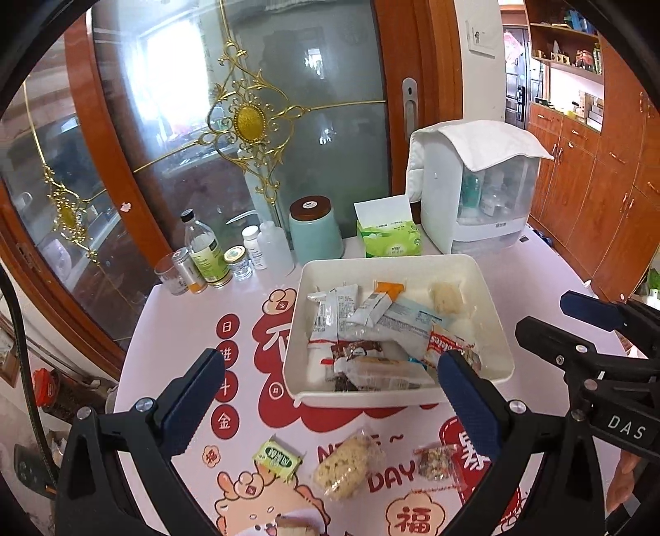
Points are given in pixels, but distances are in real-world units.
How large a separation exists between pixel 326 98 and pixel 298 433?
0.609 metres

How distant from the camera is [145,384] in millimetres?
398

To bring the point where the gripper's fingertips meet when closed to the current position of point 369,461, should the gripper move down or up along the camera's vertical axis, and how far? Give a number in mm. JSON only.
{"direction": "down", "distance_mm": 196}

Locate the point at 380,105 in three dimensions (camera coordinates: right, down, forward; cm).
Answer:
(11.2, -37.7, 44.8)

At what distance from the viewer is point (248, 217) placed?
1.896 ft

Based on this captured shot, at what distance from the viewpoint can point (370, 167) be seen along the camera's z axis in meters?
0.555

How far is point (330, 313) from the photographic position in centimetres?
40.5

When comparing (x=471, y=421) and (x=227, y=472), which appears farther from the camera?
(x=227, y=472)

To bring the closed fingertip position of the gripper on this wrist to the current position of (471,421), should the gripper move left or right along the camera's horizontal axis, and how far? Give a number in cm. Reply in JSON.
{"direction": "right", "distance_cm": 5.2}

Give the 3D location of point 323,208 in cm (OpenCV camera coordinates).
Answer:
(-1.0, -14.3, 49.8)

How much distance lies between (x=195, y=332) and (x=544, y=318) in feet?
2.417

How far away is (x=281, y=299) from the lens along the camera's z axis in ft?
1.706

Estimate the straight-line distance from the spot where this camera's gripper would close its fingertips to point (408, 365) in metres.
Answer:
0.201

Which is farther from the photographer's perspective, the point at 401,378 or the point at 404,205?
the point at 404,205

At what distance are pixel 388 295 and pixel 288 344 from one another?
18.6cm

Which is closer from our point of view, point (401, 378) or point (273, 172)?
point (401, 378)

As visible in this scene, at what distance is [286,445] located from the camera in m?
0.312

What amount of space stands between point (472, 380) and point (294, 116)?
533mm

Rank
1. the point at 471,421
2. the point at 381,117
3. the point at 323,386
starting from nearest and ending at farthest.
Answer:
the point at 471,421, the point at 323,386, the point at 381,117

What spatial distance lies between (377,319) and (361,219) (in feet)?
0.798

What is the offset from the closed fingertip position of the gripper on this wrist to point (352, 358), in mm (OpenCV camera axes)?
(38, 88, 252)

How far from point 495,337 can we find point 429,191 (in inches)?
12.95

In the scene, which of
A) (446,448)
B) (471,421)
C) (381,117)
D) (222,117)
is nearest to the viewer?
(471,421)

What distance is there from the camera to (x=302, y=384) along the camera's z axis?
366mm

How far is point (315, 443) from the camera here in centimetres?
31.1

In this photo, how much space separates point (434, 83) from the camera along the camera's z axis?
392 millimetres

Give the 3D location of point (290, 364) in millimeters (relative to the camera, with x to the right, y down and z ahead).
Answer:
(-52, 118, 336)
